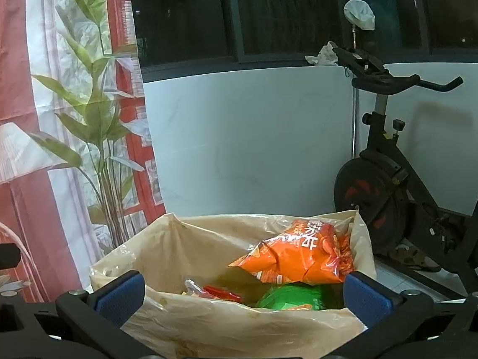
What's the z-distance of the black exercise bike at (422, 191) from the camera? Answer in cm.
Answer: 107.9
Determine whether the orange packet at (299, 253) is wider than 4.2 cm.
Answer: yes
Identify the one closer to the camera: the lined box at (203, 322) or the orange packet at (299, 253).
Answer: lined box
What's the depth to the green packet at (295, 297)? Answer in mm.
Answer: 322
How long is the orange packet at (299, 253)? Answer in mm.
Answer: 108
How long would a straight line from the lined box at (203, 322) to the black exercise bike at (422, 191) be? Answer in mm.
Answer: 1108
